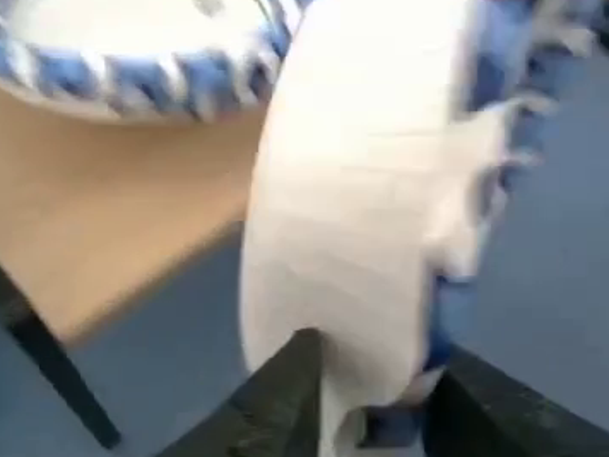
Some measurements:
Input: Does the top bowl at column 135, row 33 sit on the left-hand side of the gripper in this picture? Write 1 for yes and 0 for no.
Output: 1
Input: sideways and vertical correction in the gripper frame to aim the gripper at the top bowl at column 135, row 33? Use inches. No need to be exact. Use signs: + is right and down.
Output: [-4, -3]
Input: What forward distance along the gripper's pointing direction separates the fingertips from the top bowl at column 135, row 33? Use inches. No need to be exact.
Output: 8
